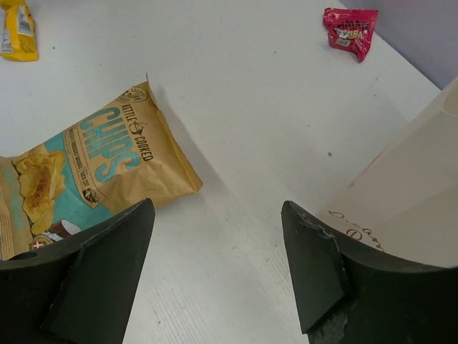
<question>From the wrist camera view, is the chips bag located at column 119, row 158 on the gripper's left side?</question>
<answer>yes</answer>
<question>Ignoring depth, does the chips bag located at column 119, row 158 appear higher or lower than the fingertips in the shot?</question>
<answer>higher</answer>
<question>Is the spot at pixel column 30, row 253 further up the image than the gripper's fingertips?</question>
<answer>no</answer>
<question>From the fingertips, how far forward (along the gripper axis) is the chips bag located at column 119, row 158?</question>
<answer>14.1 cm</answer>
